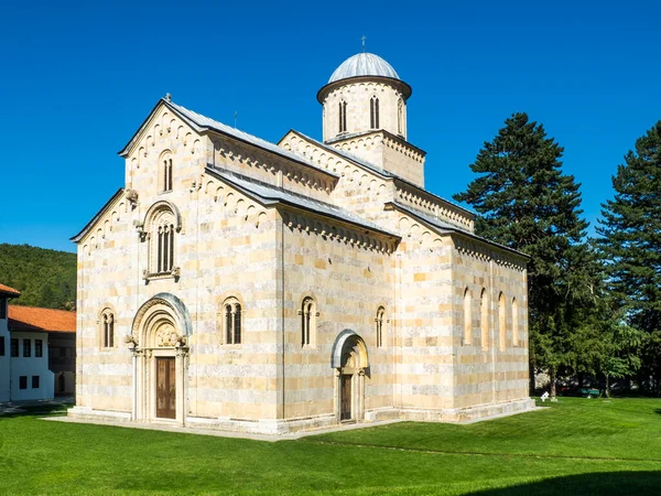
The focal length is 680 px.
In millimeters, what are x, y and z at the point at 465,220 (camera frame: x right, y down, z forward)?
(8139, -1628, 41062)

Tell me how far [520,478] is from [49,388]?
4338 cm

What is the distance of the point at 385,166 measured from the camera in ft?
120

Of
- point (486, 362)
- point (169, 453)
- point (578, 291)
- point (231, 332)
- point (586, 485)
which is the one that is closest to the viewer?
point (586, 485)

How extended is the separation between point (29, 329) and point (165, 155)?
2725 centimetres

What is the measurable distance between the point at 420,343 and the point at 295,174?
942 cm

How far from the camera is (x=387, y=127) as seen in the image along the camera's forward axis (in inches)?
1485

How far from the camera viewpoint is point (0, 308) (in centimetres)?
4644

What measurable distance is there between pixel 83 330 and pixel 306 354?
1131 centimetres

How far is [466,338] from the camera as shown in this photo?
3006cm

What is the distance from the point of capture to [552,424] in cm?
2819

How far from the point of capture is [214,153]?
89.3ft

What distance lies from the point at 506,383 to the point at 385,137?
14173 mm

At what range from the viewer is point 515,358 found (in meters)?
34.7

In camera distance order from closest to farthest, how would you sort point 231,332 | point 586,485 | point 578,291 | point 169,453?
point 586,485, point 169,453, point 231,332, point 578,291

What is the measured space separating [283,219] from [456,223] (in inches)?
691

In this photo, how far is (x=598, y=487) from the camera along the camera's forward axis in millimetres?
13828

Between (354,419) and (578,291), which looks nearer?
(354,419)

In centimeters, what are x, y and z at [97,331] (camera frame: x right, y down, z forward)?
(-1009, 360, 2948)

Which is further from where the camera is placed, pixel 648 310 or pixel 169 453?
pixel 648 310

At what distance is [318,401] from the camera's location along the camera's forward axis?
82.8 feet

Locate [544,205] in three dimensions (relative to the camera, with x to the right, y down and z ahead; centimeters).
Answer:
(1440, -285, 4575)
